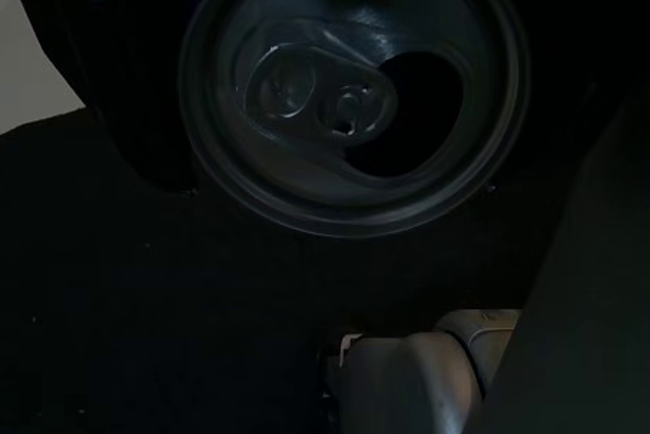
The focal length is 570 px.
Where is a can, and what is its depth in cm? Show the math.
Location: (355, 68)
Edges: (179, 68), (530, 68)
Size in the image = 530 − 179 = 351 px
Actual size ≈ 4.8 cm
Distance = focal length × actual size ÷ size in the image = 570 × 4.8 ÷ 351 = 7.8 cm
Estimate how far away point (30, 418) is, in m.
0.527
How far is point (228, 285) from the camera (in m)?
0.566
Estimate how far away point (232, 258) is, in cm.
57.5
